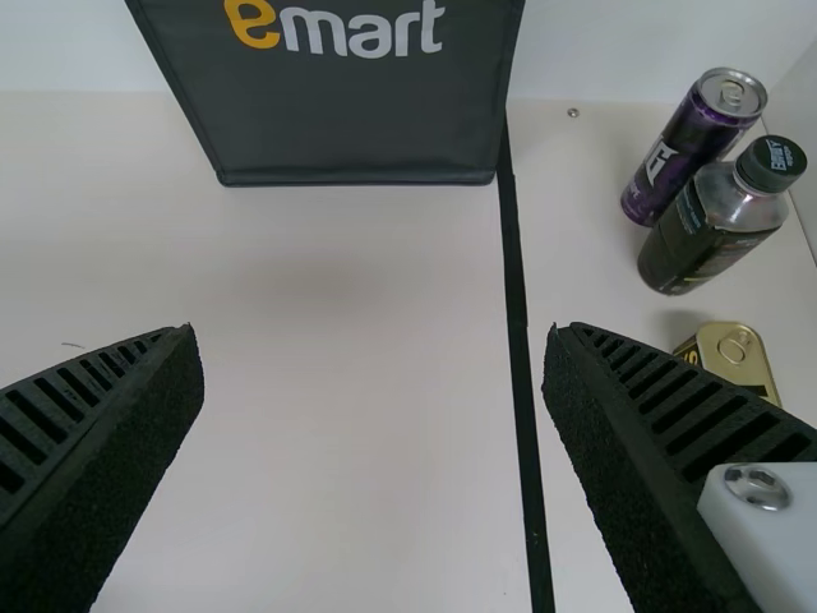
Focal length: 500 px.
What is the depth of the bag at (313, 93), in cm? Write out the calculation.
Real span ≈ 27.8 cm
Edges: (174, 93), (506, 93)
Span in the image = 506 − 174 = 332 px
Depth = focal length × real span ÷ span in the image = 500 × 27.8 ÷ 332 = 41.9 cm
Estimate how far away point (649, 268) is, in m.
0.481
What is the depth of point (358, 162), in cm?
50.5
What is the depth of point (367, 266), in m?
0.494
